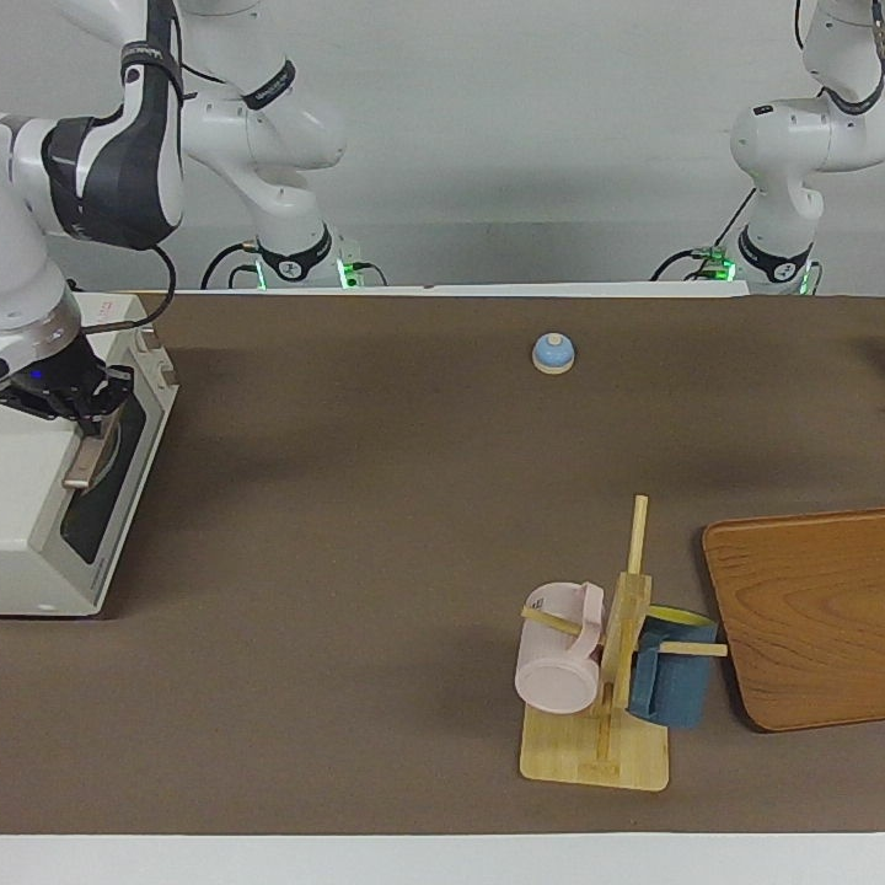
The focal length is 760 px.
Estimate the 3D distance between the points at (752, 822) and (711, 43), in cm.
143.2
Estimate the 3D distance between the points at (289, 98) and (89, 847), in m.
0.942
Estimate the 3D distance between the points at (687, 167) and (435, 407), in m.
1.029
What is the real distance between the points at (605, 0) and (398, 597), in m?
1.219
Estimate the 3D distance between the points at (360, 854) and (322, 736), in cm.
12.9
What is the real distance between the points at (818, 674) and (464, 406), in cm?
58.7
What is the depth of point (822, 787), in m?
0.810
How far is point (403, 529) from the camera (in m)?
0.990
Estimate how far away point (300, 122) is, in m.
1.073
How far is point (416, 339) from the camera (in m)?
1.183
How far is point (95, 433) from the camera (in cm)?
83.5
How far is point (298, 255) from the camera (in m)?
1.266
